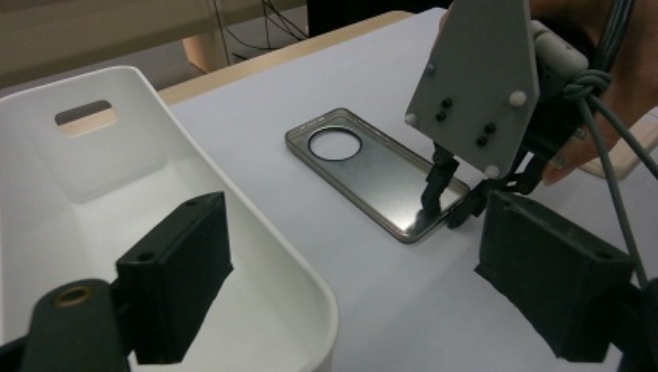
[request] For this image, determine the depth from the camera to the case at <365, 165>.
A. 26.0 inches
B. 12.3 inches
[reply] B
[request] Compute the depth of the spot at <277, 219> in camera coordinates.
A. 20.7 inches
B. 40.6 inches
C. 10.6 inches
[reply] C
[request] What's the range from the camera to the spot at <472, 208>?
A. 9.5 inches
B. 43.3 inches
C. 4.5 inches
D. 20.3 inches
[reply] A
